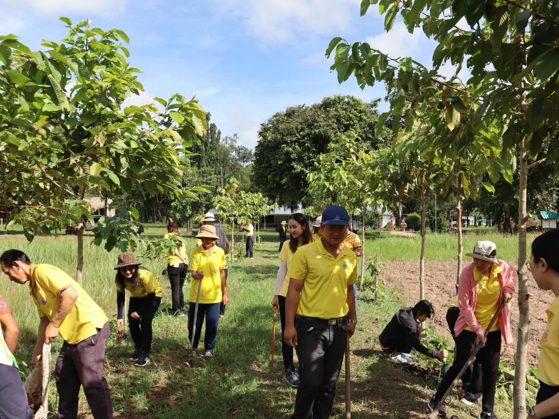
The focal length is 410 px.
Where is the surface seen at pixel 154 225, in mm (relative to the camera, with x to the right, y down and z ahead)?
(-16513, 2126, 53627)

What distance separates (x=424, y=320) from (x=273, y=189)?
76.2 ft

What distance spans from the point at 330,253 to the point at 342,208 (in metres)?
0.40

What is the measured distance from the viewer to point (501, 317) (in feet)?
12.9

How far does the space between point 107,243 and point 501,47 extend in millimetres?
3251

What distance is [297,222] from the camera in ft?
15.8

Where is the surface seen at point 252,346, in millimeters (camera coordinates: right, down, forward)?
(-399, 2036, 6060)

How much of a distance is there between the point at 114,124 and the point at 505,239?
20.2 meters

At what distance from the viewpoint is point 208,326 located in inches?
219

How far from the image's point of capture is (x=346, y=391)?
3.56 meters

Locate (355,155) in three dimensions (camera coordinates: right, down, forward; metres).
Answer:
(1.89, -1.36, 10.25)

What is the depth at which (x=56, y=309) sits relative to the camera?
336 centimetres

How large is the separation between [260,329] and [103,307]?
3.49 metres

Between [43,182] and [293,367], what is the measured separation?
3.40 m

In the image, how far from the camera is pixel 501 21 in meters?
2.07

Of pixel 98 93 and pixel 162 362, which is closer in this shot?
pixel 98 93

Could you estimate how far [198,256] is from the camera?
558 centimetres

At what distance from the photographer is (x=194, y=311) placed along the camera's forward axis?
575 cm

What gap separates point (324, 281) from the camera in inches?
134

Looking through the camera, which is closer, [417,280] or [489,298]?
[489,298]

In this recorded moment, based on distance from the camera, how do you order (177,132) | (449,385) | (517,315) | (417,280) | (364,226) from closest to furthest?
(177,132), (449,385), (517,315), (364,226), (417,280)

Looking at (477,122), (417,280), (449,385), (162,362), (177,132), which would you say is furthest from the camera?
(417,280)

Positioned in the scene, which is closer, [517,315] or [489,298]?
[489,298]
